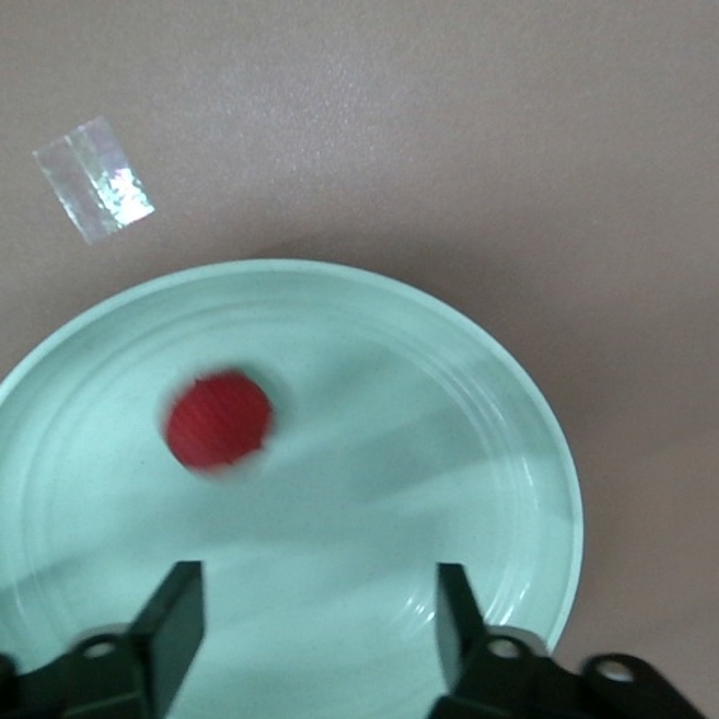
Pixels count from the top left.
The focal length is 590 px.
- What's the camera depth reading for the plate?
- 0.187m.
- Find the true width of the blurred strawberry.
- 0.032m.
